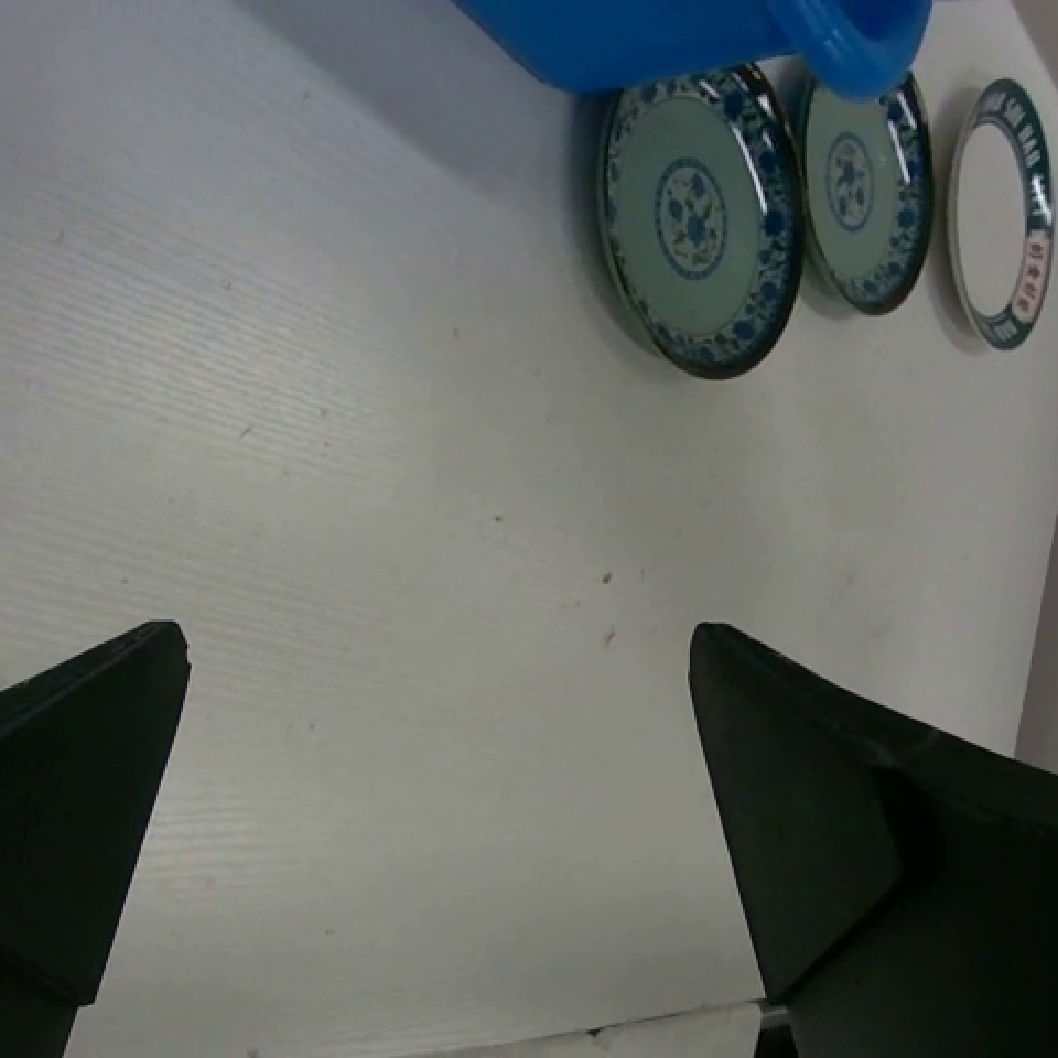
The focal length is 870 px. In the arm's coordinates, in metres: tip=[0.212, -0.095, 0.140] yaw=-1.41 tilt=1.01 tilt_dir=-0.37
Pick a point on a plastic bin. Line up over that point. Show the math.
Plastic bin: at (587, 45)
Where the gripper would land: (176, 573)
Error right in the picture ≈ 0.136 m
Error up in the picture ≈ 0.177 m
Picture right, in the arm's axes = (cos(yaw), sin(yaw)) = (cos(-1.41), sin(-1.41)) = (0.160, -0.987)
Picture up, in the arm's axes = (-sin(yaw), cos(yaw)) = (0.987, 0.160)
Move = error right × picture right + error up × picture up = 0.136 × (0.160, -0.987) + 0.177 × (0.987, 0.160) = (0.196, -0.106) m
Target = tip + move = (0.212, -0.095) + (0.196, -0.106) = (0.408, -0.201) m
Length of the move = √(0.196² + (-0.106)²) = 0.223 m
Lined up before the move (within 0.02 m)? 0.223 ≥ 0.02, so no
